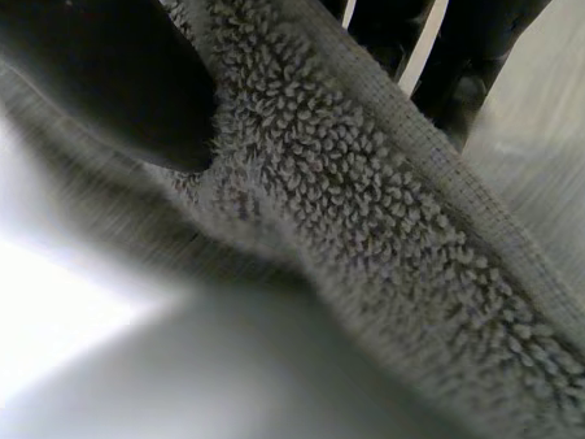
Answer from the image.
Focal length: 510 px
Question: Camera distance of pixel (527, 79), in centimeters? Digits only.
Answer: 60.4

Question: Between pixel (551, 217) and pixel (583, 155), how far is it, in centimeters? Digits only.
Answer: 7.6

Question: Report the depth value at pixel (515, 103). In centimeters, please. Digits only.
Answer: 61.5

Question: At what distance from the camera does pixel (487, 161) appear, in centimeters? Digits only.
Answer: 64.2

Question: Need depth of pixel (564, 196) from the camera. In centimeters, please. Digits only.
Answer: 60.2

